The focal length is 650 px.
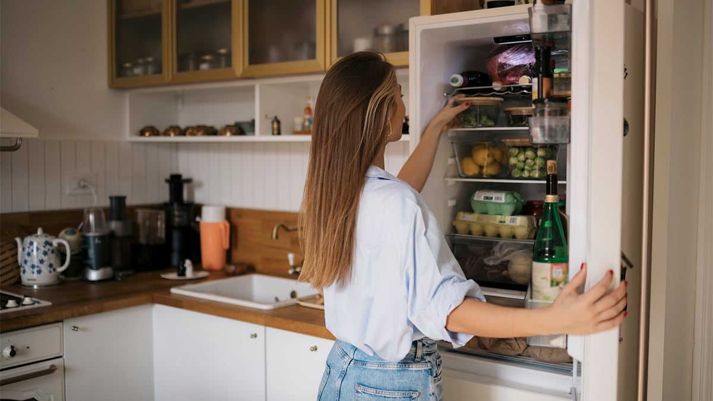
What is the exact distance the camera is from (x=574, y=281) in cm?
107

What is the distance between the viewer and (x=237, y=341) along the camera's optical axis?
2.30 m

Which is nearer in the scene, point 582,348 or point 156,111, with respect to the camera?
point 582,348

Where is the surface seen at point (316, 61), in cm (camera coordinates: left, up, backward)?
(14, 50, -234)

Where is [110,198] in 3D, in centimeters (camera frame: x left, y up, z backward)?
(107, 1, -282)

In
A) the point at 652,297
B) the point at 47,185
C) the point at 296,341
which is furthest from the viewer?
the point at 47,185

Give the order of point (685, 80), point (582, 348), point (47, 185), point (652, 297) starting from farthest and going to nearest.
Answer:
1. point (47, 185)
2. point (685, 80)
3. point (652, 297)
4. point (582, 348)

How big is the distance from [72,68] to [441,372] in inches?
88.1

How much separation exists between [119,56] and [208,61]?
1.97ft

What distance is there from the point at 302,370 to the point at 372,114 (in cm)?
109

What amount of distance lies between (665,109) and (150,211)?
91.0 inches

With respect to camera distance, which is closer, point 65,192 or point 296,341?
point 296,341

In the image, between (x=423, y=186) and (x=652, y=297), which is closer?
(x=652, y=297)

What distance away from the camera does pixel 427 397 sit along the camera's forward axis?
1.47 m

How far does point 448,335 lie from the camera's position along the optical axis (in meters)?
1.25

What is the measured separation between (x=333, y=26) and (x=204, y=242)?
48.5 inches

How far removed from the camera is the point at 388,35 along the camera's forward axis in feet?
7.16

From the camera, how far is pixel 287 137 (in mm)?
2535

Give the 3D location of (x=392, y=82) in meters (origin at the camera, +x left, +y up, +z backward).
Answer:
(-0.08, 0.26, -1.42)

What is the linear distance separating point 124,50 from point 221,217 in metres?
0.90

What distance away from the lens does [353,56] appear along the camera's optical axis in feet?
4.72

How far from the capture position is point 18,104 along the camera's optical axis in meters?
2.73

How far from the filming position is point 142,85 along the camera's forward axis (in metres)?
2.94
